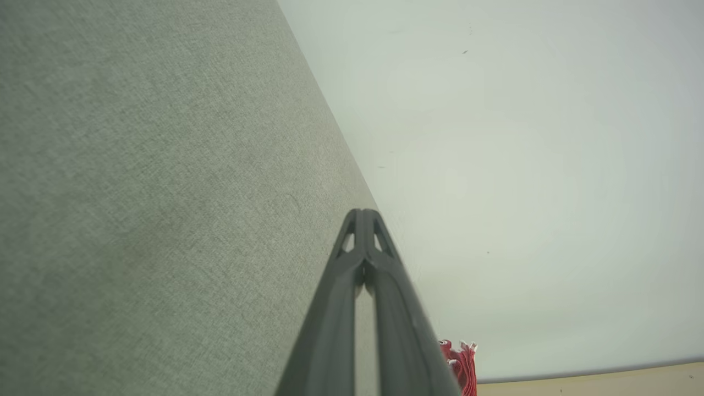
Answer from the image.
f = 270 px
[request] Does the camera see pixel (x=517, y=51) at a greater distance than pixel (x=291, y=232)? Return a boolean.
[reply] true
[request] So how far away from us is pixel (x=555, y=52) in this picture? A rough figure will do. Don't use digits.
[reply] forty-nine centimetres
[request] If I'm looking through this camera, how far away is pixel (x=469, y=15)? A rough figure will do. Don't use digits.
[reply] forty-eight centimetres
[request] Guess how far pixel (x=438, y=39) is from the lens. A rough figure will do. Don't use digits.
[reply] fifty centimetres
[request] Give me the depth of pixel (x=314, y=117). A rough figure will do. Don't use digits.
[reply] thirty-five centimetres
[request] Say the depth of pixel (x=153, y=152). A rough figure will do. Don't use digits.
[reply] fourteen centimetres
[request] How far are pixel (x=153, y=152) and pixel (x=469, y=15) from each other? A rough figure will do. Don't use digits.
[reply] fifty-seven centimetres
